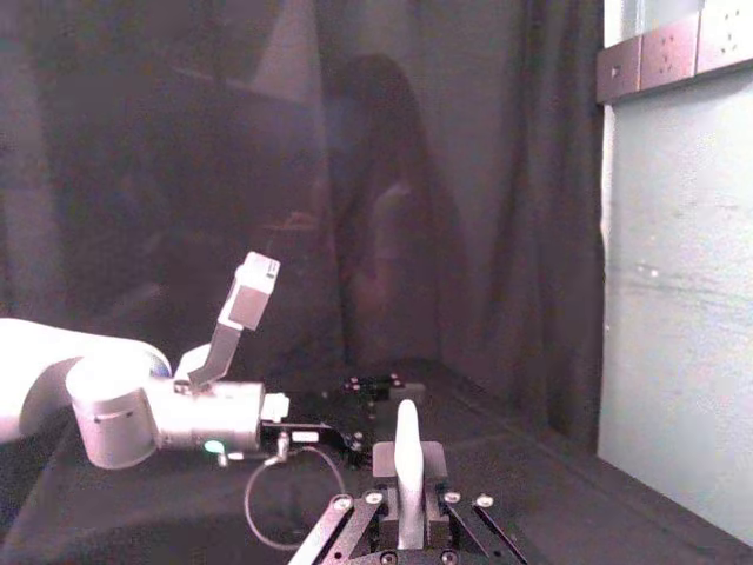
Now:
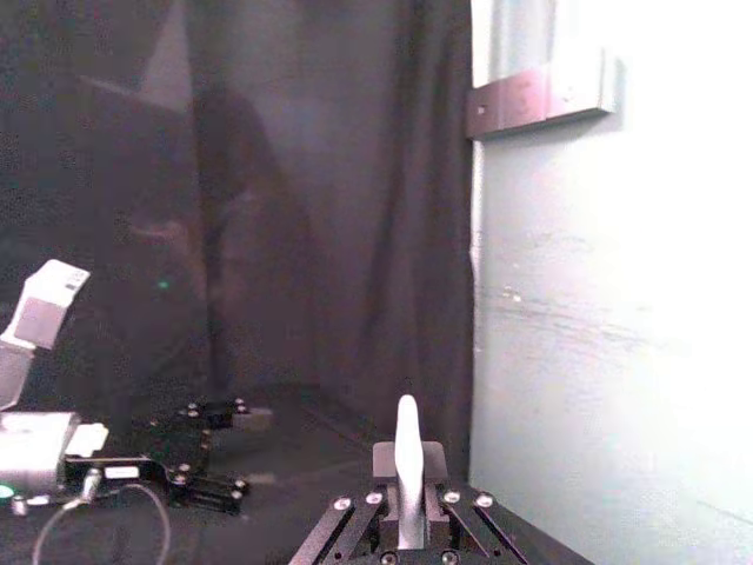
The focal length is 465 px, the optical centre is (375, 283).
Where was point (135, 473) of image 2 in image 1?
[316, 438]
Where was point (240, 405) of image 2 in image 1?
[395, 380]
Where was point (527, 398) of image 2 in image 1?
[666, 378]
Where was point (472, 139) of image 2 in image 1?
[603, 104]
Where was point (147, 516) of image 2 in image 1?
[315, 475]
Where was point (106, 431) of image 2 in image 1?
[288, 400]
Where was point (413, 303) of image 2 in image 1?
[537, 279]
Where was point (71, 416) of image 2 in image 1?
[261, 386]
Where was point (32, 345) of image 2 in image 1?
[241, 326]
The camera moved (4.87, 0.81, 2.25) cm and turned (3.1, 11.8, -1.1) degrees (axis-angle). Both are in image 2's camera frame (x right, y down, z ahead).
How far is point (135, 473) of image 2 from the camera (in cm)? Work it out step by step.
Match in image 1: (316, 438)
Lens distortion: small
Without the rotation = (316, 438) rotated by (-3.1, -11.8, 1.1) degrees = (209, 473)
Shift in x = 209 − 135 = 74 px
Pixels from centre = 209 − 375 = -166 px
Depth = (focal length × move right − pixels from centre × move ahead) ÷ shift = (465 × 4.87 − (-166) × 2.25) ÷ 74 = (2264.55 − (-373.5)) ÷ 74 = 2638.05 ÷ 74 = 35.6 cm
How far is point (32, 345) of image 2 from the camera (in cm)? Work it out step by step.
Match in image 1: (241, 326)
Lens distortion: small
Without the rotation = (241, 326) rotated by (-3.1, -11.8, 1.1) degrees = (127, 353)
Shift in x = 127 − 32 = 95 px
Pixels from centre = 127 − 375 = -248 px
Depth = (focal length × move right − pixels from centre × move ahead) ÷ shift = (465 × 4.87 − (-248) × 2.25) ÷ 95 = (2264.55 − (-558)) ÷ 95 = 2822.55 ÷ 95 = 29.7 cm
